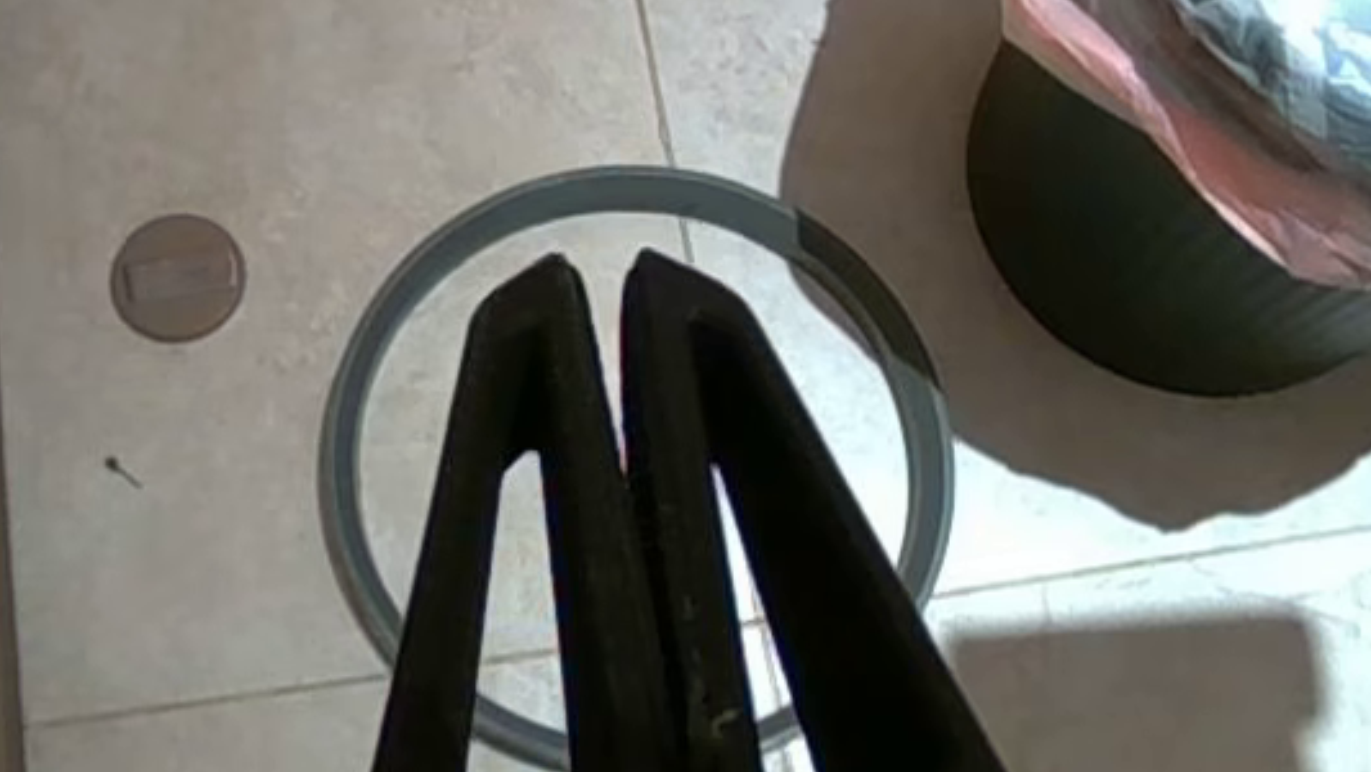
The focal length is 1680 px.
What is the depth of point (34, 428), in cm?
70.3
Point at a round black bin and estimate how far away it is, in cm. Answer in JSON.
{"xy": [1125, 258], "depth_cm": 62.5}
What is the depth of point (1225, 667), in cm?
66.2
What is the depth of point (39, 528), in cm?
69.2
